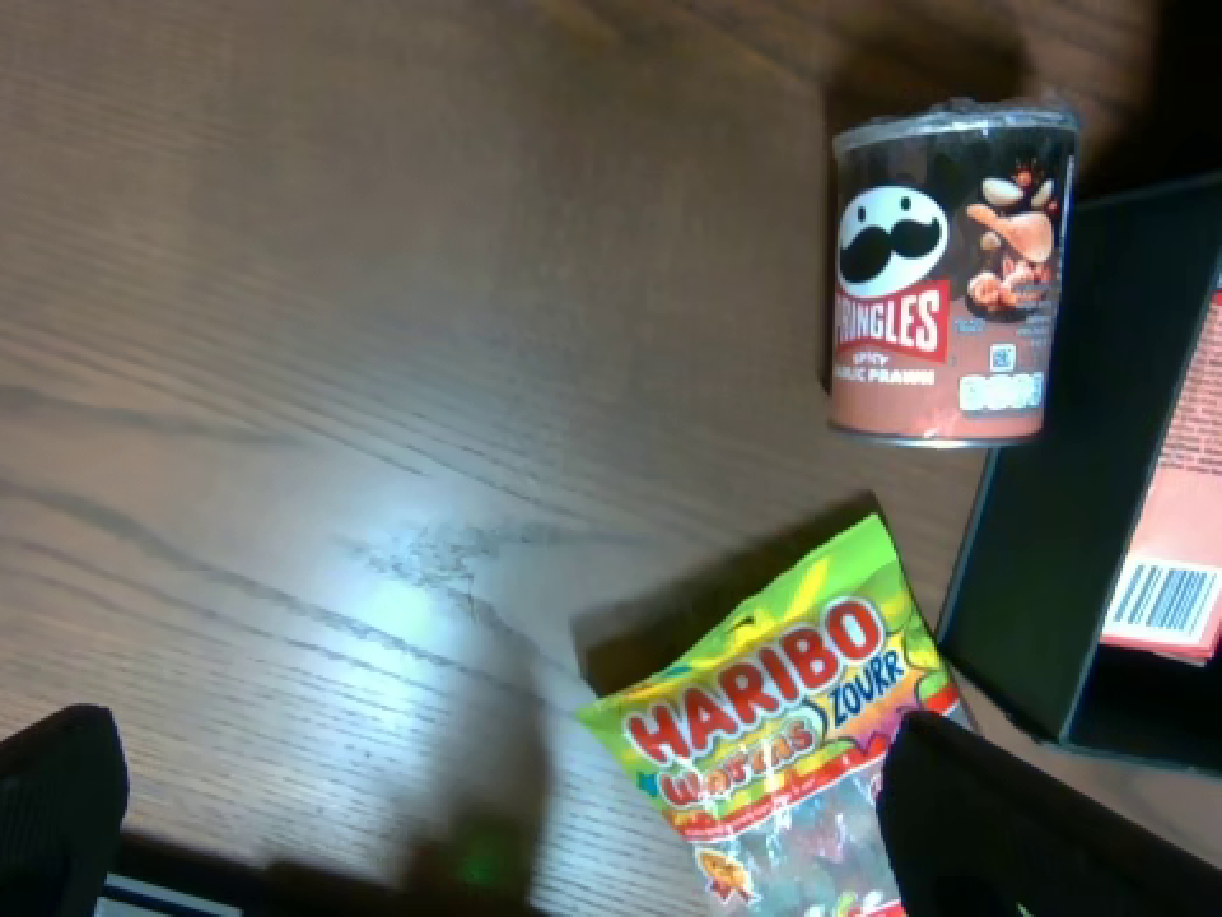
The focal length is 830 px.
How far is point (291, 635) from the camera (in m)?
0.358
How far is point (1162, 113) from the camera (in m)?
0.298
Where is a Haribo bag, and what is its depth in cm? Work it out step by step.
Pixel: (752, 734)
Opposite edges: (692, 845), (942, 673)
Apparent size = √((942 - 692)² + (845 - 673)²) = 303 px
True size ≈ 12.3 cm
Depth = focal length · true size / apparent size = 830 · 12.3 / 303 = 33.7 cm
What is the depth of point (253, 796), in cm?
37.4
